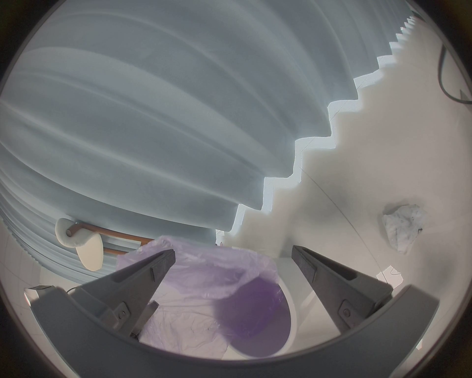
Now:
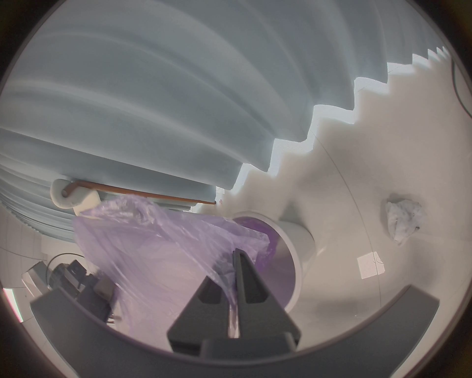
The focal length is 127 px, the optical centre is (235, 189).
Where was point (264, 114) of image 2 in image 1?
[248, 158]
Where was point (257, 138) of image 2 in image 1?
[246, 180]
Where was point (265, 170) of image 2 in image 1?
[259, 208]
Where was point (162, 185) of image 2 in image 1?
[162, 230]
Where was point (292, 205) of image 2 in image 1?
[290, 239]
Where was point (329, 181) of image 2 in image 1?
[321, 209]
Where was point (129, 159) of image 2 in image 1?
[130, 207]
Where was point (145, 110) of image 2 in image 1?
[143, 165]
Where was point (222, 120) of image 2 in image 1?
[212, 169]
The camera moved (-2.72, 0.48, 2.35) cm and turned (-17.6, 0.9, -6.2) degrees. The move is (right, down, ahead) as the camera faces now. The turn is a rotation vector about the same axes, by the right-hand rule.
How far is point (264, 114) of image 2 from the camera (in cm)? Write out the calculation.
In image 1: (248, 158)
Lens distortion: too large to triangulate
Depth ≈ 31.0 cm
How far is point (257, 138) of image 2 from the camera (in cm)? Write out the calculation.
In image 1: (246, 180)
Lens distortion: small
Without the rotation = (246, 180) rotated by (17.6, -0.9, 6.2) degrees = (248, 140)
Disparity in x = 248 - 257 = -9 px, too small to triangulate
Depth ≈ 39.4 cm
